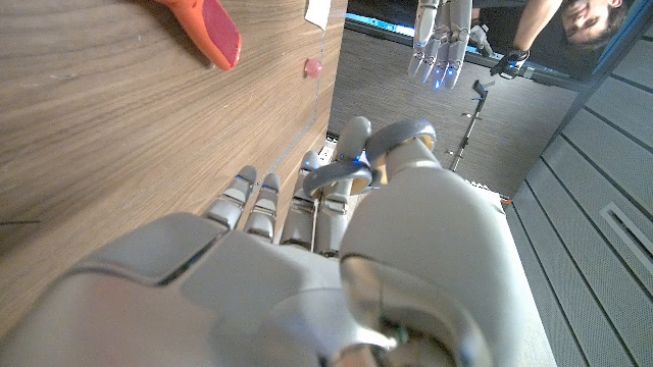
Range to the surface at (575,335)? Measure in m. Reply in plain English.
From where the picture was taken, the surface at (575,335) is about 1.24m away.

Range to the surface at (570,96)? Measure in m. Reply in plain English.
From where the picture was taken, the surface at (570,96) is about 1.68m away.

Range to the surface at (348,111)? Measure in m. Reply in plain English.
From where the picture was taken, the surface at (348,111) is about 2.03m away.

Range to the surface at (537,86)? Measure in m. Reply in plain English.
From where the picture was taken, the surface at (537,86) is about 1.70m away.

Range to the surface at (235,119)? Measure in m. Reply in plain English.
From where the picture was taken, the surface at (235,119) is about 0.36m away.

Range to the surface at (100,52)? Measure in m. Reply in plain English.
From where the picture was taken, the surface at (100,52) is about 0.17m away.

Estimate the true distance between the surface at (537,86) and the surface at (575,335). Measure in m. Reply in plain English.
The surface at (537,86) and the surface at (575,335) sit about 1.55m from each other.

